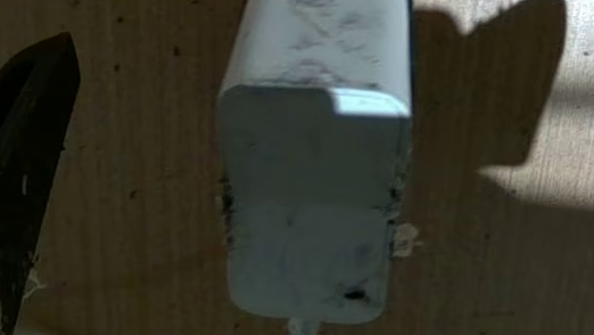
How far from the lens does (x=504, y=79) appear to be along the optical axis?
0.163 m

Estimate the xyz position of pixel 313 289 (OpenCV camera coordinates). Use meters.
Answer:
(0.003, 0.021, 0.132)

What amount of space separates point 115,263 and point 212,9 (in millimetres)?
74

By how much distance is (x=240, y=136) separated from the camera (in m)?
0.111

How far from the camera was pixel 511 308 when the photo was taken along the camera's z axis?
0.190 meters

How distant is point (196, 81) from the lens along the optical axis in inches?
6.71

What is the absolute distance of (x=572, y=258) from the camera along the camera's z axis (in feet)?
0.598

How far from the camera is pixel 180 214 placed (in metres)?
0.186

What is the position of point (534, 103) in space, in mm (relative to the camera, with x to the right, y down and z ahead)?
(53, -15, 165)

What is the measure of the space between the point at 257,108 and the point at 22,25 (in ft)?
0.287

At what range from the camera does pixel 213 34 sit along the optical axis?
6.49 inches

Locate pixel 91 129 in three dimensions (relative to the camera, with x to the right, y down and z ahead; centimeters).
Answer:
(-5.0, -0.9, 17.8)

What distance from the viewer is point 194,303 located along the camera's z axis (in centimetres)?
19.8

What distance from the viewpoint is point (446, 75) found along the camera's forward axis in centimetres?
16.4
